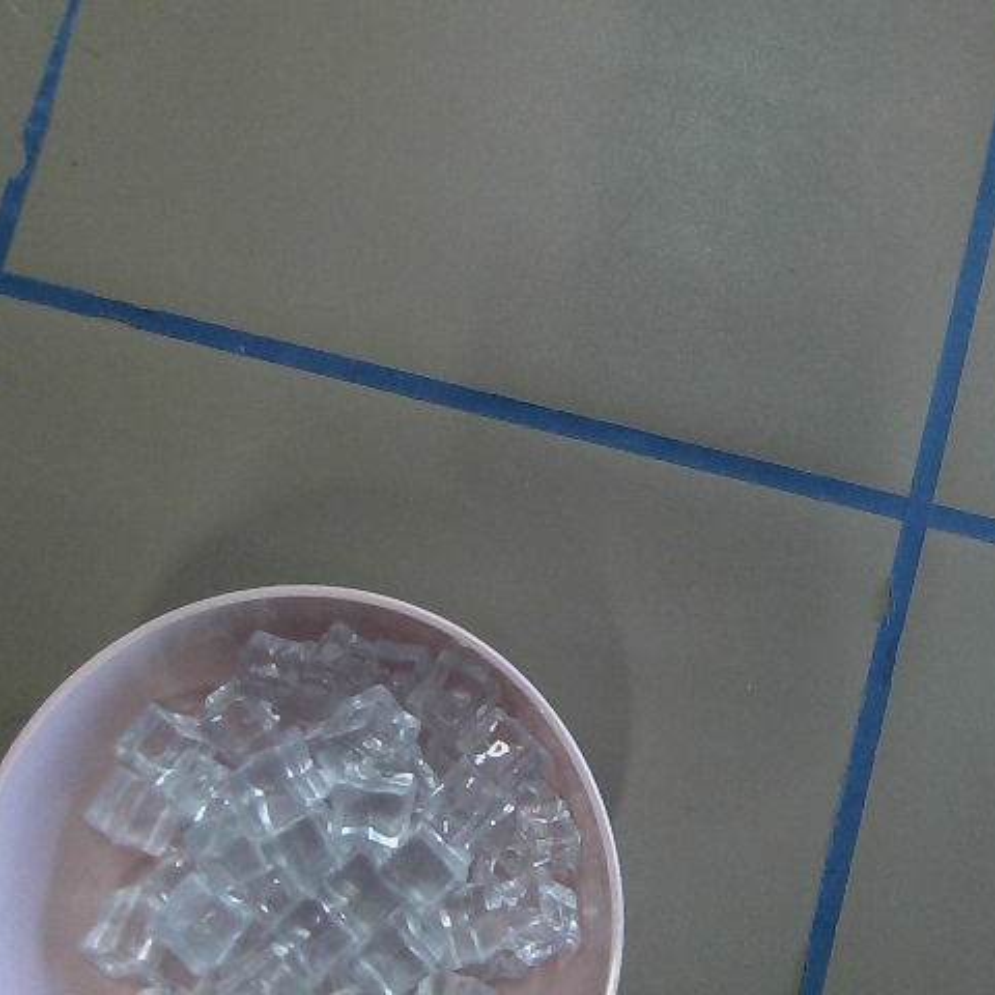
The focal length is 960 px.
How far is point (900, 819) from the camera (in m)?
0.385
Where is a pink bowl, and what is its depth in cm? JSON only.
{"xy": [40, 871], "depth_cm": 32.0}
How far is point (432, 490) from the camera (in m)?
0.398
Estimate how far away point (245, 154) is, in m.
0.412
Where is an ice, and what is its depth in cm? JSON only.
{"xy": [202, 923], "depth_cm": 31.9}
